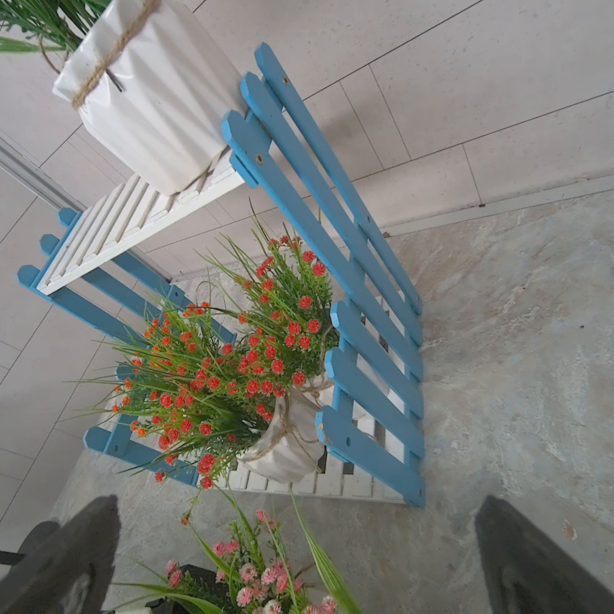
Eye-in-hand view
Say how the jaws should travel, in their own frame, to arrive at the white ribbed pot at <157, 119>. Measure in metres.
0.082 m to the left, 0.080 m up and 0.167 m forward
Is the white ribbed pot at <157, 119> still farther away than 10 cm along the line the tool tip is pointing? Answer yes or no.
yes
